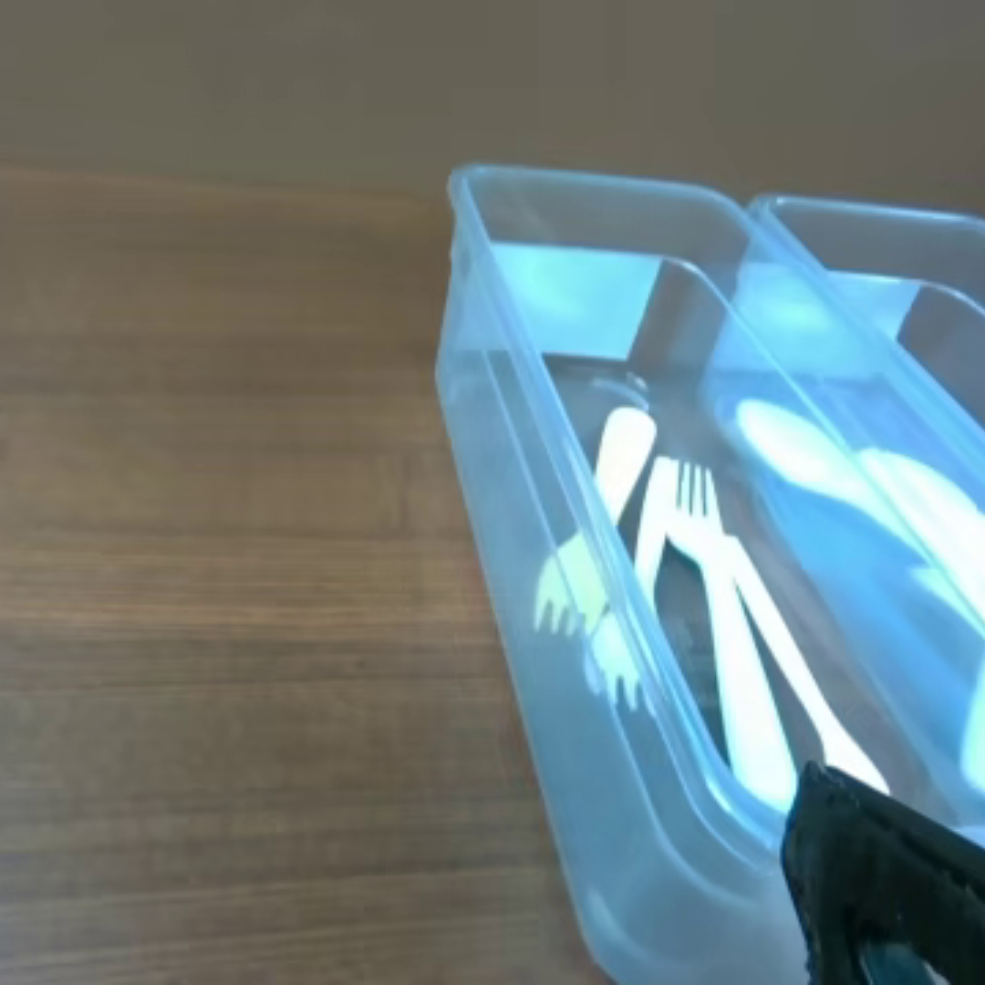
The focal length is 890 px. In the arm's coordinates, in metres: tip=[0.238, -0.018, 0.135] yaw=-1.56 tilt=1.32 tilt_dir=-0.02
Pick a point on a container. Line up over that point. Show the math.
Container: at (860, 351)
Where the gripper would land: below the image
Gap right in the image: about 0.185 m
Gap up in the image: about 0.222 m
Image right, in the arm's axes = (cos(yaw), sin(yaw)) = (cos(-1.56), sin(-1.56)) = (0.011, -1.000)
Image up, in the arm's axes = (-sin(yaw), cos(yaw)) = (1.000, 0.011)
Move = gap right * image right + gap up * image up = 0.185 * (0.011, -1.000) + 0.222 * (1.000, 0.011) = (0.224, -0.183) m
New position = tip + move = (0.238, -0.018) + (0.224, -0.183) = (0.462, -0.201) m
Length of the move = sqrt(0.224^2 + (-0.183)^2) = 0.289 m
Lined up before moving (within 0.02 m)? 0.289 >= 0.02, so no
